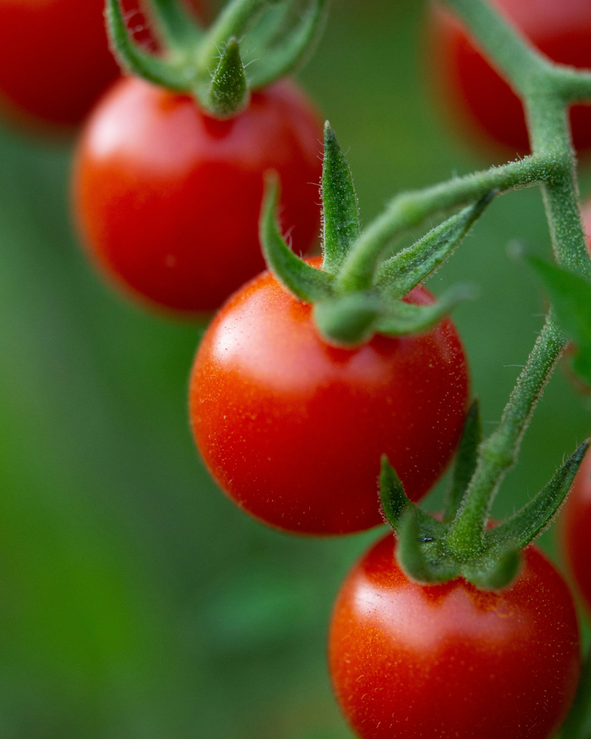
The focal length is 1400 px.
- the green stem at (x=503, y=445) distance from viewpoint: 130 mm
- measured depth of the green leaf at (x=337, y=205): 134 mm
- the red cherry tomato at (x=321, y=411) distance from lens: 130 mm
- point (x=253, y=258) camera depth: 166 mm
